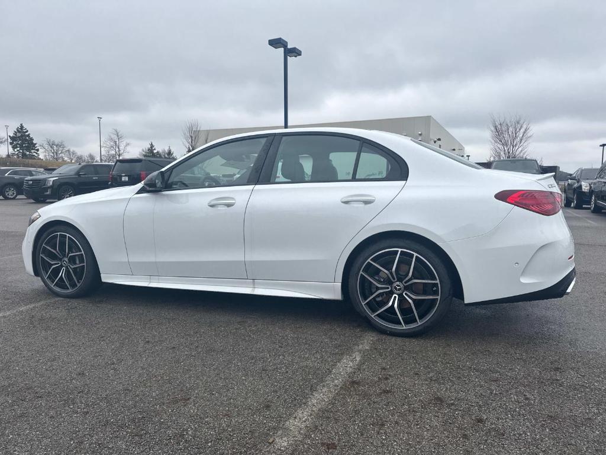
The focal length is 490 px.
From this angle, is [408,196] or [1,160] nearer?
[408,196]

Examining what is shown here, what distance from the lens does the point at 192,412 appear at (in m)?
2.54

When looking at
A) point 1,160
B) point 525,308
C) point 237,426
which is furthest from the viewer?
point 1,160

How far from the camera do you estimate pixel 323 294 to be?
3781 mm

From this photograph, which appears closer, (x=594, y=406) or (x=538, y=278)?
(x=594, y=406)

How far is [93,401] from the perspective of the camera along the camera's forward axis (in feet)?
8.68

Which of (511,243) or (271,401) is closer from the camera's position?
(271,401)

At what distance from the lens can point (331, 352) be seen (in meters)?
3.34

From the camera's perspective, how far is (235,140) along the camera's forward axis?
4.29m

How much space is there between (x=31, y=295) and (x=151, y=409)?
307 cm

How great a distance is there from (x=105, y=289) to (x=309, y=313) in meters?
2.33

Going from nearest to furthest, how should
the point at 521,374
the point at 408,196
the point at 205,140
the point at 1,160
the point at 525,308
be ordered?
the point at 521,374 → the point at 408,196 → the point at 525,308 → the point at 205,140 → the point at 1,160

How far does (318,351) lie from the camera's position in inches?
133

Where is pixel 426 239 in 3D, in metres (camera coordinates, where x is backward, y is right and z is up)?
(-3.49, 0.88, -0.09)

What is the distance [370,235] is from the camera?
11.7ft

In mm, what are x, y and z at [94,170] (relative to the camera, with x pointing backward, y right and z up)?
(-19562, -8356, 2264)

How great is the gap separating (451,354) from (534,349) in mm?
623

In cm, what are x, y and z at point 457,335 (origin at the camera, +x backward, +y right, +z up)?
(-367, 116, -81)

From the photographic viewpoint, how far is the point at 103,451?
2182 millimetres

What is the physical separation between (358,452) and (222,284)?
2.22 m

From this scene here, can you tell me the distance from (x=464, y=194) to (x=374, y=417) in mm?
1696

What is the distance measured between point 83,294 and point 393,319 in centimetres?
299

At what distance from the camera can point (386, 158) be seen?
3730 mm
